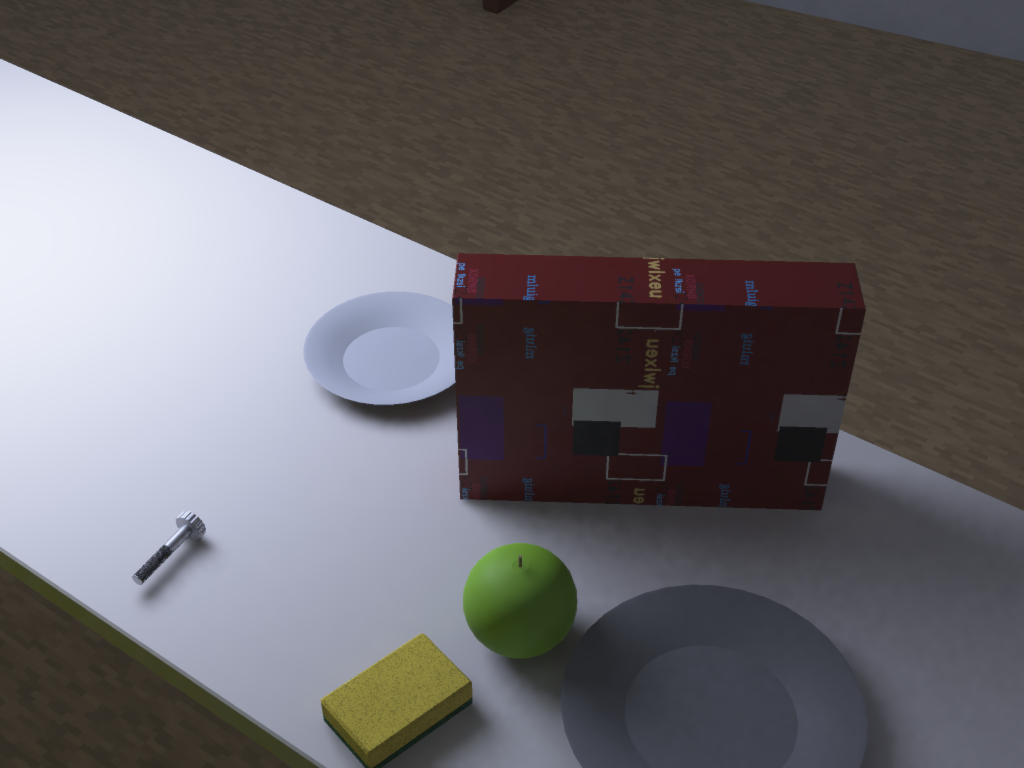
1. Please work out how wide the box at pixel x=651, y=378 is. [centimetres]
roughly 28.9 cm
2. Please give distance of the plate at pixel x=383, y=348 from the box at pixel x=651, y=378. [centimetres]
roughly 31.8 cm
3. Pick the nearer of the plate at pixel x=383, y=348 and the bolt at pixel x=185, y=531.
the bolt
